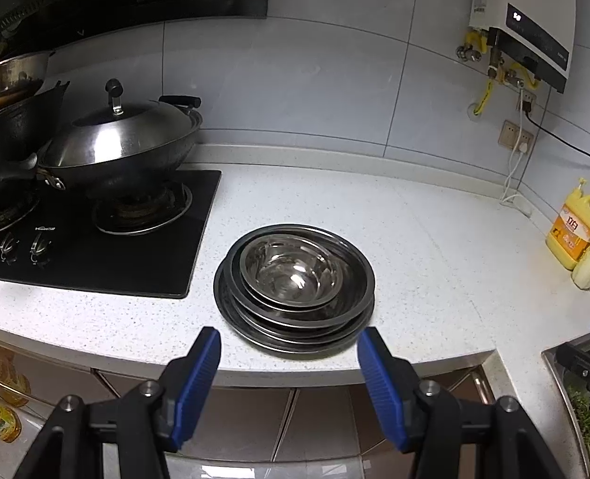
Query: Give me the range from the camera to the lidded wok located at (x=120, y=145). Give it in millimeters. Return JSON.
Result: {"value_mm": 365}
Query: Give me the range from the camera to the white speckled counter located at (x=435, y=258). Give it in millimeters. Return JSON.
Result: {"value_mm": 519}
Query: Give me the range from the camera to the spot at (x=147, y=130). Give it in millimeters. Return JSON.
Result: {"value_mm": 398}
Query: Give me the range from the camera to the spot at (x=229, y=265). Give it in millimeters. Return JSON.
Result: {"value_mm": 359}
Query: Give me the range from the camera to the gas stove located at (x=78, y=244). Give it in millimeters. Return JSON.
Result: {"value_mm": 422}
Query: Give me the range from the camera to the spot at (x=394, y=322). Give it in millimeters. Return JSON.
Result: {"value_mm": 382}
